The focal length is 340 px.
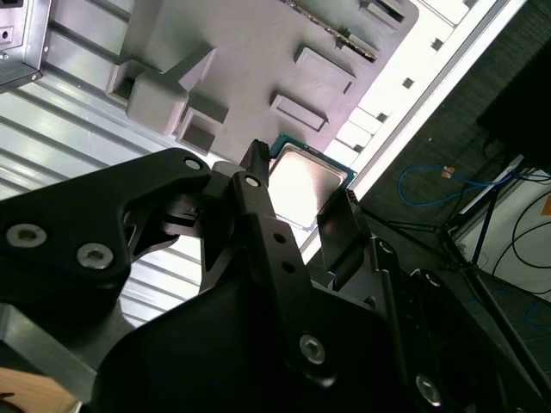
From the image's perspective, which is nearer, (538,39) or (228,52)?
(228,52)

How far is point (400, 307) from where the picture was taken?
0.09 meters

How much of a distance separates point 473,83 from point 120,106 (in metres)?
1.18

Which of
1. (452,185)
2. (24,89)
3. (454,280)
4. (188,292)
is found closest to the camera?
(24,89)

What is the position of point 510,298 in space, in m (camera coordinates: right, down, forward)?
(1.175, 0.466, 1.677)

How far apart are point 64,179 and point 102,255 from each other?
392 millimetres

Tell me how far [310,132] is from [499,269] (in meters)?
1.46

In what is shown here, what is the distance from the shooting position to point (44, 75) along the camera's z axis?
1.078 feet

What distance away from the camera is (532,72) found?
108.9 centimetres

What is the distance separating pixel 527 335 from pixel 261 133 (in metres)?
2.21

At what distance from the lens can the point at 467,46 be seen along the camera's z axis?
1.016 feet

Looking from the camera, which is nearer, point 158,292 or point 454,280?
point 158,292

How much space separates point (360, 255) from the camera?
12.6 centimetres

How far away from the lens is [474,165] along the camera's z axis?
1300 millimetres

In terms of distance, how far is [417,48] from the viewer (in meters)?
0.31

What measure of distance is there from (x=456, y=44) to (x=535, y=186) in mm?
1169

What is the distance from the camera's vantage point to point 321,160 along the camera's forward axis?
6.02 inches

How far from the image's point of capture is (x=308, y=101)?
33.1cm

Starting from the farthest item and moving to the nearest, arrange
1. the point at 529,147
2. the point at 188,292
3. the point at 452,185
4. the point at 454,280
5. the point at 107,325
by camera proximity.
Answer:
the point at 454,280
the point at 452,185
the point at 529,147
the point at 188,292
the point at 107,325

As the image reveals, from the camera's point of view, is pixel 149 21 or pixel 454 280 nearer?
pixel 149 21

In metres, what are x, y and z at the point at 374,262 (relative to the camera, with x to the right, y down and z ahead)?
(0.032, 0.019, 0.110)

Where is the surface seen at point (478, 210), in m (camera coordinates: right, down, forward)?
(0.756, 0.021, 1.256)

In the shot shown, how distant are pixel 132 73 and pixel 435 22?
10.90 inches
